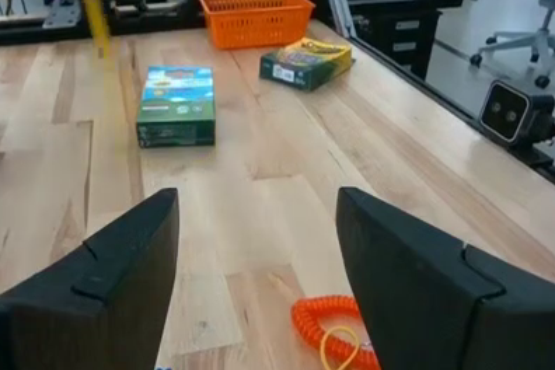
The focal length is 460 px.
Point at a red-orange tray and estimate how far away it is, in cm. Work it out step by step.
Location: (257, 16)
Edges: (205, 22), (310, 16)
Apparent span = √((310 - 205)² + (22 - 16)²) = 105 px
Real span ≈ 15.2 cm
Depth = focal length · real span / apparent span = 460 · 15.2 / 105 = 66.6 cm
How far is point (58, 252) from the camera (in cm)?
30.7
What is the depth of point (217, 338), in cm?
24.7
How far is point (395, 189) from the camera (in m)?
0.36
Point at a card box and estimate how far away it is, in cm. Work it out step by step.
Location: (175, 105)
Edges: (139, 107), (215, 107)
Apparent span = 215 - 139 = 76 px
Real span ≈ 7.3 cm
Depth = focal length · real span / apparent span = 460 · 7.3 / 76 = 44.2 cm
